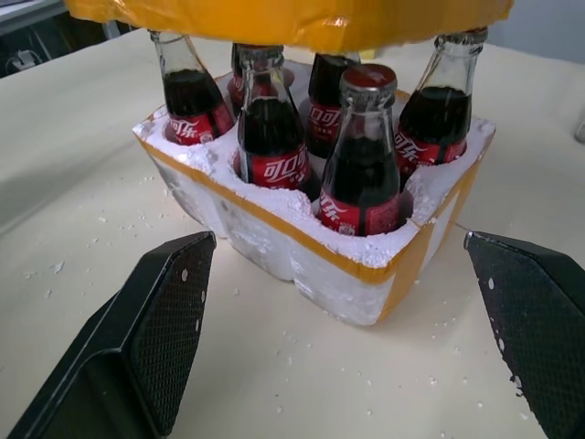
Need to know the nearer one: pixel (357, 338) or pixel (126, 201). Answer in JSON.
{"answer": "pixel (357, 338)"}
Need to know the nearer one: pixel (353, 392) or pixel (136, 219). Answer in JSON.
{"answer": "pixel (353, 392)"}
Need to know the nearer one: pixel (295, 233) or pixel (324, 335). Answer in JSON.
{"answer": "pixel (295, 233)"}
